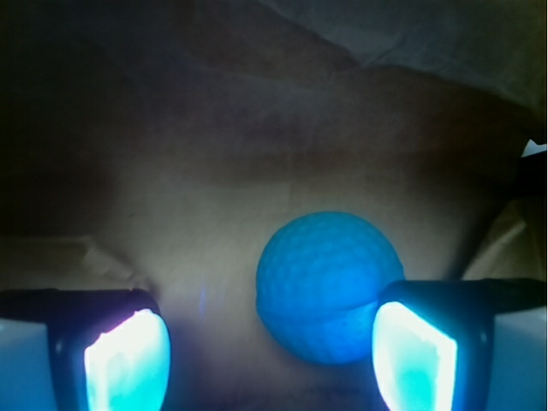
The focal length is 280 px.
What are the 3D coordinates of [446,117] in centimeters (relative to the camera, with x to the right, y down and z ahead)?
(6.3, -3.1, 9.2)

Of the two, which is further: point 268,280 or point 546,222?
point 546,222

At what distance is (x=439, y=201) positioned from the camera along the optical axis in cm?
10.2

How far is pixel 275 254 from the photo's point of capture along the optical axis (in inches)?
3.02

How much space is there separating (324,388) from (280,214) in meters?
0.059

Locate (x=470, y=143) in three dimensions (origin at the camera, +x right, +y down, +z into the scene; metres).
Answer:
(0.077, -0.024, 0.098)

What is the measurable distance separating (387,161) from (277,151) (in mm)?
40

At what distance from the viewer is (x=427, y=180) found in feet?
0.337

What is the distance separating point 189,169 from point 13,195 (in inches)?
2.38

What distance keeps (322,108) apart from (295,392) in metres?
0.091

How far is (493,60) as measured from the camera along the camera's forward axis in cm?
5.4

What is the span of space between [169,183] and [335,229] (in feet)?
0.187

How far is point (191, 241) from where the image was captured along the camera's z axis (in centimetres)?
9.6

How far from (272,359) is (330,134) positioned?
3.01 inches

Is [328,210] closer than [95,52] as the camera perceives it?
No

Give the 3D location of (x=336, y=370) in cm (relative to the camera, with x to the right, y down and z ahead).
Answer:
(2.5, 5.3, 9.0)

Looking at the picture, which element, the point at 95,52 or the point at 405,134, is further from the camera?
the point at 405,134

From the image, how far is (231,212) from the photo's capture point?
98 mm

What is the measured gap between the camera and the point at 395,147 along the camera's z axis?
9.9 cm

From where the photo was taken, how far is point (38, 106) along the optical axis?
0.075 metres

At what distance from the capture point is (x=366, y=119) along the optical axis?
0.302 ft
